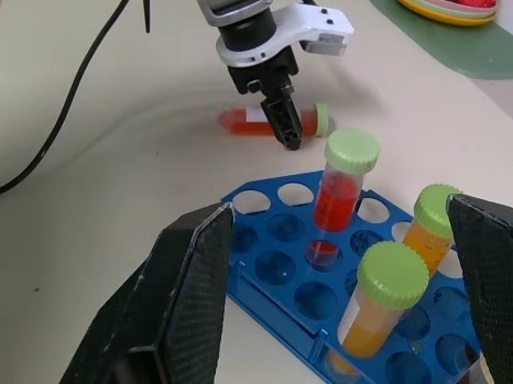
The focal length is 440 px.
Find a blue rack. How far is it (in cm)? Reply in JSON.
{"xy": [297, 300], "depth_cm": 28.2}
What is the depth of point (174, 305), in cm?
6.4
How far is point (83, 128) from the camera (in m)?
0.404
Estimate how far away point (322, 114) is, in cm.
45.0
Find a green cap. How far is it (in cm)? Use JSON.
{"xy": [350, 147], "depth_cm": 27.9}
